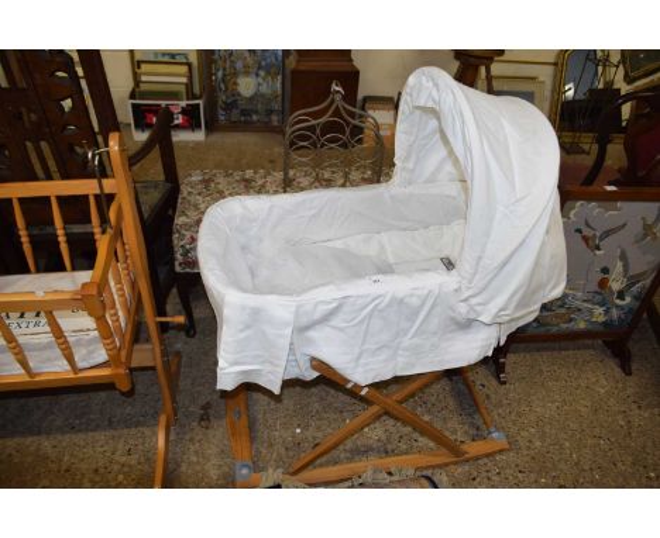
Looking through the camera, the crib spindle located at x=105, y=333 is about 154 centimetres away.
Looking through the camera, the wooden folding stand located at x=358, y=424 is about 185 centimetres away.
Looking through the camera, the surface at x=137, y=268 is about 169 centimetres away.
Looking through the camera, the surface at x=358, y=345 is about 163 centimetres away.
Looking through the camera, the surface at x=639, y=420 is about 209 centimetres away.
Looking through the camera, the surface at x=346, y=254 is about 213 centimetres away.
